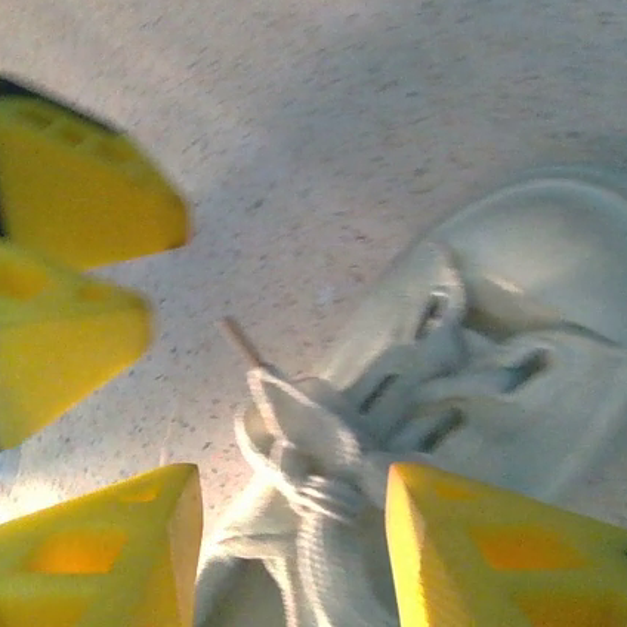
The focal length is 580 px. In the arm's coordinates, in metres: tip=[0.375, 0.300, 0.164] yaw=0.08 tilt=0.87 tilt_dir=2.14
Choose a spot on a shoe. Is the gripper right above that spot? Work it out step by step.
Shoe: at (516, 342)
Where the gripper would land: (485, 462)
Gap right in the picture ≈ 0.023 m
Gap up in the picture ≈ 0.036 m
Picture right, in the arm's axes = (cos(yaw), sin(yaw)) = (cos(0.08), sin(0.08)) = (0.997, 0.080)
Picture up, in the arm's axes = (-sin(yaw), cos(yaw)) = (-0.080, 0.997)
Move = gap right × picture right + gap up × picture up = 0.023 × (0.997, 0.080) + 0.036 × (-0.080, 0.997) = (0.020, 0.038) m
Target = tip + move = (0.375, 0.300) + (0.020, 0.038) = (0.395, 0.338) m
Distance to move = √(0.020² + 0.038²) = 0.043 m
Lined up (within 0.02 m)? 0.043 ≥ 0.02, so no
